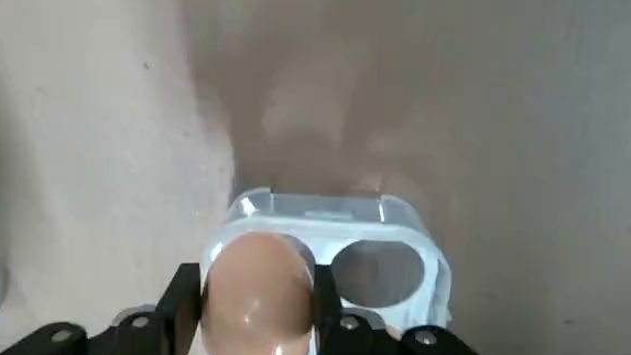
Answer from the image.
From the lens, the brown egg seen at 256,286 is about 13.9 cm away.
